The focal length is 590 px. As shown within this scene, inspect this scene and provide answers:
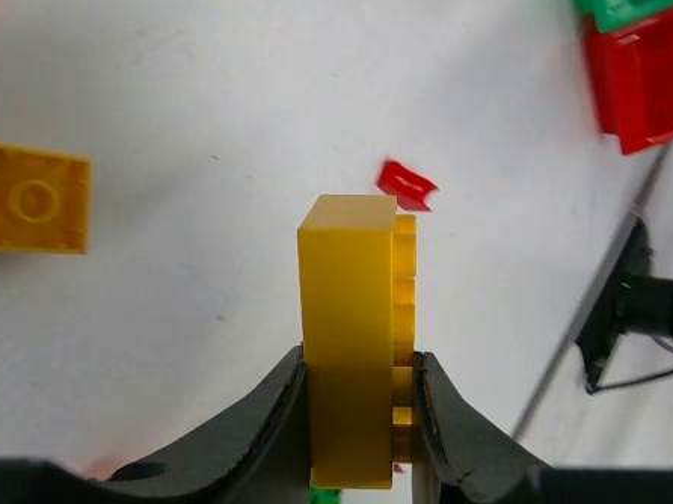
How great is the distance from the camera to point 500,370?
0.456 m

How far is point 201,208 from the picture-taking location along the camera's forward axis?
0.258 metres

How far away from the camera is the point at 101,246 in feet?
0.750

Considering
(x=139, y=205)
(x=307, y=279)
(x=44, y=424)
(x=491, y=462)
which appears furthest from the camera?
(x=139, y=205)

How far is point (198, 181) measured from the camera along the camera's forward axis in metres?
0.256

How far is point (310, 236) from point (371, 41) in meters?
0.235

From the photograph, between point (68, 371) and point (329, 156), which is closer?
point (68, 371)

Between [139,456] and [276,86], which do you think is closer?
[139,456]

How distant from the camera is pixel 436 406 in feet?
0.327

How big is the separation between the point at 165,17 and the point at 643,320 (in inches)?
20.93

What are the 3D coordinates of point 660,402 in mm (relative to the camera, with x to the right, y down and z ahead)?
(473, 219, 811)

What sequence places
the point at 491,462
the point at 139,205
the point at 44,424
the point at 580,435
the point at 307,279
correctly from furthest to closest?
1. the point at 580,435
2. the point at 139,205
3. the point at 44,424
4. the point at 307,279
5. the point at 491,462

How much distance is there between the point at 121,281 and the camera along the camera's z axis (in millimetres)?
235

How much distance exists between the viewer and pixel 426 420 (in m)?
0.095

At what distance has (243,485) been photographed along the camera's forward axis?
7.0 cm

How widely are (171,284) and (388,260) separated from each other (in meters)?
0.153

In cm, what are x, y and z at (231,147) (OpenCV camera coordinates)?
(-4.5, -4.5, 26.6)

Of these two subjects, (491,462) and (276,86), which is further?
(276,86)

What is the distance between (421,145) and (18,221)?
23.4 cm

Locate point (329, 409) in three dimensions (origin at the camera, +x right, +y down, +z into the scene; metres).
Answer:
(-0.001, 0.035, 0.130)

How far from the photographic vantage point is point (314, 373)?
128mm

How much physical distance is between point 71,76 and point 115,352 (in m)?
0.102

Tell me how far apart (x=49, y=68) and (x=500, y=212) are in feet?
1.032
